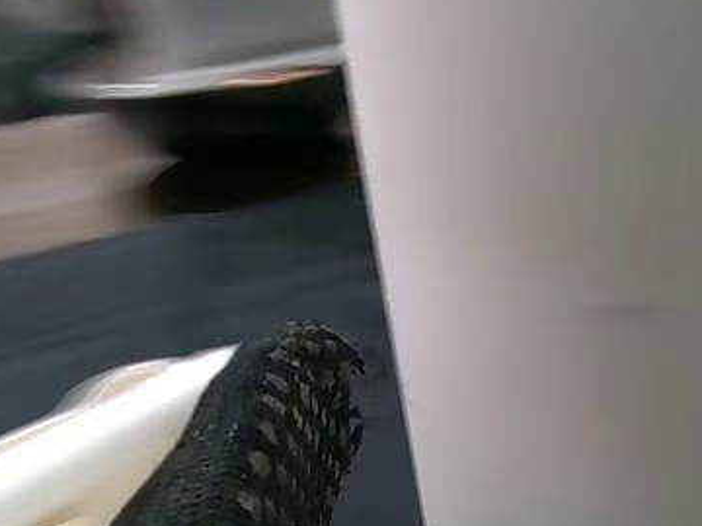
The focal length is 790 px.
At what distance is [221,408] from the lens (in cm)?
7.5

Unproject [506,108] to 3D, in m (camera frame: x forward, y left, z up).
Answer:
(0.046, -0.009, 0.009)

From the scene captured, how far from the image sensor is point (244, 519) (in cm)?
6.3

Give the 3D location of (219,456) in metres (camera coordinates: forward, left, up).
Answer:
(0.067, 0.011, -0.017)

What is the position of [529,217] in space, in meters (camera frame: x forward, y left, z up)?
(0.048, -0.011, 0.003)

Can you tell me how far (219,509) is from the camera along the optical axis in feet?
0.21

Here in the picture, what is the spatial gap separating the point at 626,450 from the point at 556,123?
23 mm

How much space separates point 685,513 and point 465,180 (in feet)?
0.09

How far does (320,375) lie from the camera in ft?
0.28

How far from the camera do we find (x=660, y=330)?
4.7 centimetres

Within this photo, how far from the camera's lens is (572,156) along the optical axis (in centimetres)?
4.5

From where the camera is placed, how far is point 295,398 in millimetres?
78

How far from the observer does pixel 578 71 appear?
43 mm

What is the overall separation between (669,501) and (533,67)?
0.03m

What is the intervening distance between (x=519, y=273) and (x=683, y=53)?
18mm

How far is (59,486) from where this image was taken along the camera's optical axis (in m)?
0.30
